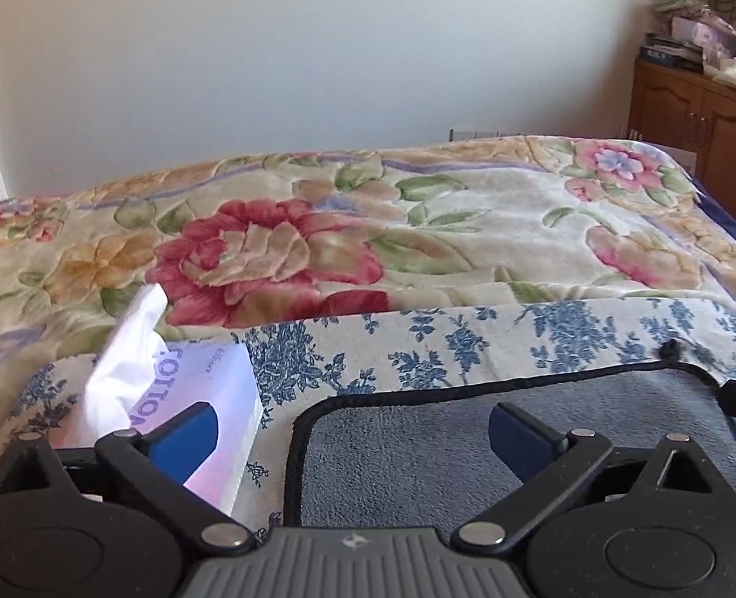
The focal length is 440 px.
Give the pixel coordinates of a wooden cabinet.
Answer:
[733,146]

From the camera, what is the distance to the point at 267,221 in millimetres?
515

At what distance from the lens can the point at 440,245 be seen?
1.538 ft

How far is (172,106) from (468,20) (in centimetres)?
98.6

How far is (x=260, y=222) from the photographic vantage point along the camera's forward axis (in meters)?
0.515

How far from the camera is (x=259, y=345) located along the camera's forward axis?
1.007ft

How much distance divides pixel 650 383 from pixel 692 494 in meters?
0.236

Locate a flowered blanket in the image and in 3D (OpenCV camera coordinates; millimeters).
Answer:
(352, 228), at (-17, -80, 496)

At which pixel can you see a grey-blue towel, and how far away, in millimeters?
(411, 451), 225 millimeters

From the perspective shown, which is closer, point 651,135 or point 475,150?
point 475,150

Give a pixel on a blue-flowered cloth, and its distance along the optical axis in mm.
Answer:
(411, 345), 306 mm

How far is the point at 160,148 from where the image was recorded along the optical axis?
128.0 centimetres

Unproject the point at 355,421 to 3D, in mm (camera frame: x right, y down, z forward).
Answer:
(-7, 70, 243)

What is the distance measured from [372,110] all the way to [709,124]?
1.107 m

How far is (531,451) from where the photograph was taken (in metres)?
0.109

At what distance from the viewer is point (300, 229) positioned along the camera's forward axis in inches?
19.51

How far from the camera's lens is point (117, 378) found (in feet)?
0.530

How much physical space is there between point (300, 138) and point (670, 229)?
1132 millimetres

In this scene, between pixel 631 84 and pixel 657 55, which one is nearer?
pixel 657 55

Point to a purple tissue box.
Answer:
(200, 398)

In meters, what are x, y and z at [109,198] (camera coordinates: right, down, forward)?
(-0.410, -0.161, 0.593)
